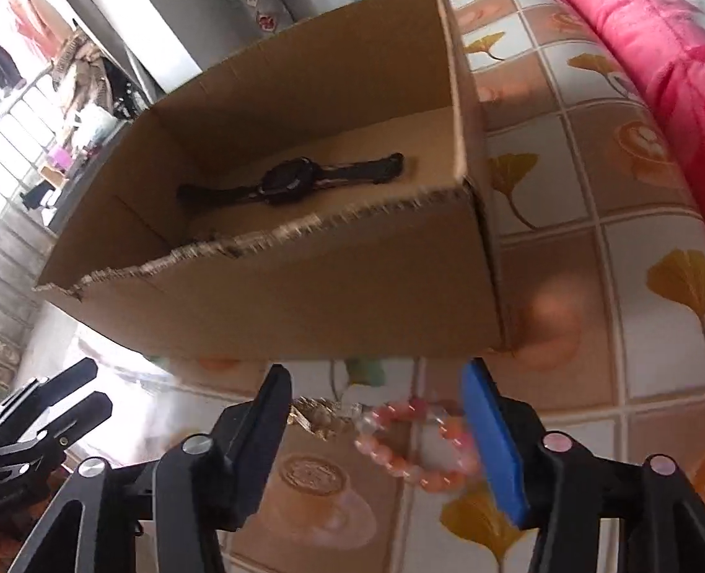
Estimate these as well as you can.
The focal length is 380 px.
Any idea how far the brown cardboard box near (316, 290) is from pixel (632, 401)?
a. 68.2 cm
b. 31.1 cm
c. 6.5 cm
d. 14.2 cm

d.

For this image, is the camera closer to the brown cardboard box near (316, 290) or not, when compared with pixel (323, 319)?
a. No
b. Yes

b.

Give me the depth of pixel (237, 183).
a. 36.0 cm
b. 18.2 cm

a.

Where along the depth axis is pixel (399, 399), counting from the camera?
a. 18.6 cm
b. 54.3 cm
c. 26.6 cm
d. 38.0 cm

a.

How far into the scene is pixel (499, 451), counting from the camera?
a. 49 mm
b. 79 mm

b.

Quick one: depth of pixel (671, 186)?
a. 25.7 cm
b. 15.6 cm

b.

